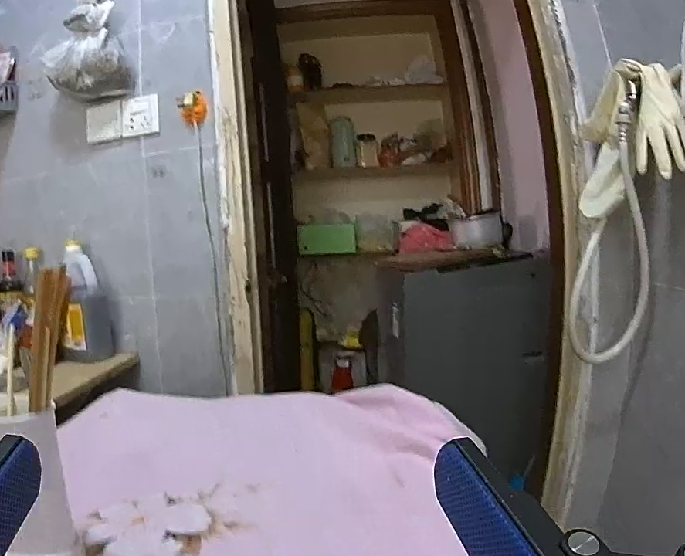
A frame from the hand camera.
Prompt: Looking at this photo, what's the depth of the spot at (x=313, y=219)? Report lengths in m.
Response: The spot at (x=313, y=219) sits 2.24 metres from the camera.

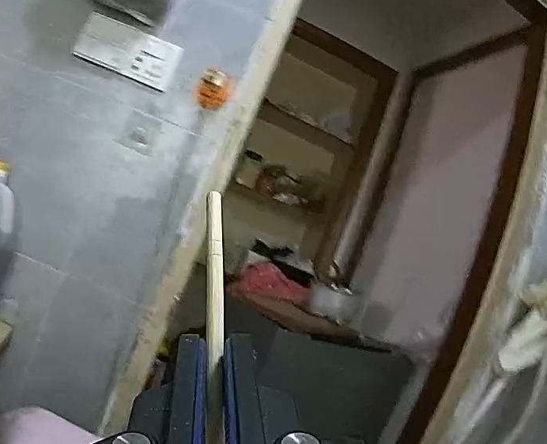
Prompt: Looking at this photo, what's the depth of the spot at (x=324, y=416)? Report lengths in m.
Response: The spot at (x=324, y=416) sits 1.30 metres from the camera.

